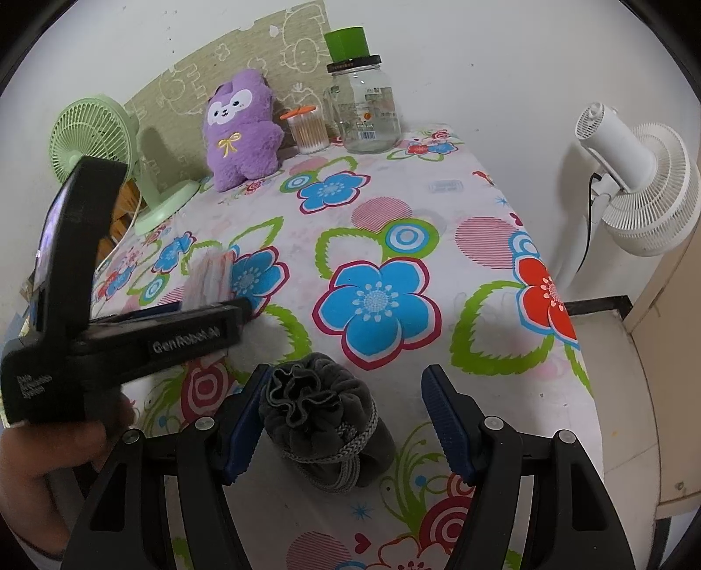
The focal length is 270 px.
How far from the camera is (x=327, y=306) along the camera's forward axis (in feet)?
0.58

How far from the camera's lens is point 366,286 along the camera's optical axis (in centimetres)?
18.0

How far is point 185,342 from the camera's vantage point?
3.93 inches

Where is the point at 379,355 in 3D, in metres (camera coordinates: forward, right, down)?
(0.146, 0.017, 0.031)

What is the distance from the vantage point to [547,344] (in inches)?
4.78

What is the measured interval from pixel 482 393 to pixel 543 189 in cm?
58.7

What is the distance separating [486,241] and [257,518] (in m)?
0.23

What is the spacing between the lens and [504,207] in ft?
0.67

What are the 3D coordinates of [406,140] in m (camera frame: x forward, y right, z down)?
(0.348, 0.088, -0.241)

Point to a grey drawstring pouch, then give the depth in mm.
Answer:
[324, 412], 88 mm

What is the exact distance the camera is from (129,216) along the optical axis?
0.57 meters

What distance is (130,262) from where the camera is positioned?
33.9cm

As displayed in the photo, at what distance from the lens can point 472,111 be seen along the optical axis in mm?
366

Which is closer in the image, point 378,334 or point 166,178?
point 378,334

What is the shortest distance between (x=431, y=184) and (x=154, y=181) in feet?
2.14

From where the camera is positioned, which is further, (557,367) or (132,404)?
(132,404)

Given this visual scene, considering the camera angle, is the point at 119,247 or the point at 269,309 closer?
the point at 269,309

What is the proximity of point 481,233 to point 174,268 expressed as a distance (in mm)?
320

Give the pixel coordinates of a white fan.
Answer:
(635, 180)
